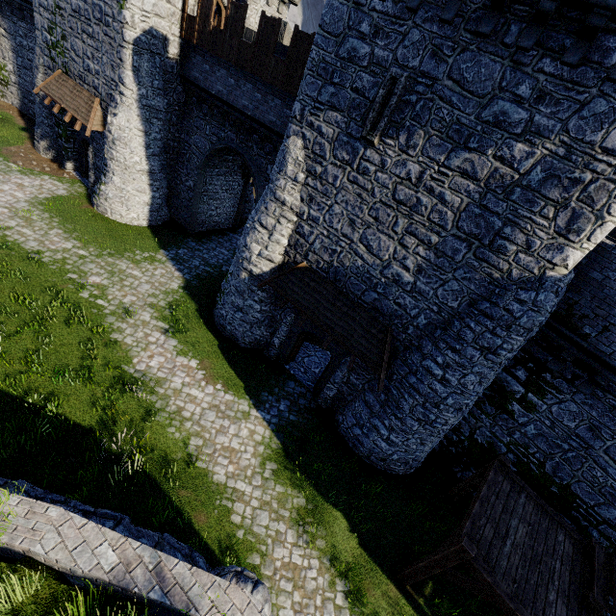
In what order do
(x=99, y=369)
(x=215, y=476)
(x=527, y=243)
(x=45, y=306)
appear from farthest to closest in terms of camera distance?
(x=45, y=306) > (x=99, y=369) > (x=215, y=476) > (x=527, y=243)

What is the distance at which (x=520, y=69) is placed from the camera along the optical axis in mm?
7188

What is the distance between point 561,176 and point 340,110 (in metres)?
6.41

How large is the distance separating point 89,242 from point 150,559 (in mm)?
16890

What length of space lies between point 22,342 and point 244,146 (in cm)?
1307

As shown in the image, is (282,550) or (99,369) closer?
(282,550)

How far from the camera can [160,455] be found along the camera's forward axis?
9891 mm

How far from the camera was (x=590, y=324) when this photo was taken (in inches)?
350

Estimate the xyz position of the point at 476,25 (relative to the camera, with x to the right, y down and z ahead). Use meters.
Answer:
(4.04, -6.76, 7.38)

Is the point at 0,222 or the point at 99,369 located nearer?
the point at 99,369

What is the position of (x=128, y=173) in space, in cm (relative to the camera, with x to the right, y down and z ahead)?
(-1023, -765, 1755)

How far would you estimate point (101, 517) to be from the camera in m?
5.53

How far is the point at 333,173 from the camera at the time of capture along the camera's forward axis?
34.6 ft

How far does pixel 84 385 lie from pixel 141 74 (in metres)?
15.0

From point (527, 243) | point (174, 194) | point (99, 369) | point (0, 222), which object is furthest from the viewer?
point (174, 194)

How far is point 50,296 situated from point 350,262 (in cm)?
1257

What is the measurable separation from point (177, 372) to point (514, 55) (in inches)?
560

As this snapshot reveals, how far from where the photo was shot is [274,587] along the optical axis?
833 cm

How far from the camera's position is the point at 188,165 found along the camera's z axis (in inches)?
755

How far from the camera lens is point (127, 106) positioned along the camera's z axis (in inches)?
624

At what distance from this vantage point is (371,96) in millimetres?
9148

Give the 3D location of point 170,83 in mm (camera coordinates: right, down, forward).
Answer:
(-7424, -12165, 16672)

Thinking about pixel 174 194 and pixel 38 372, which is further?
pixel 174 194
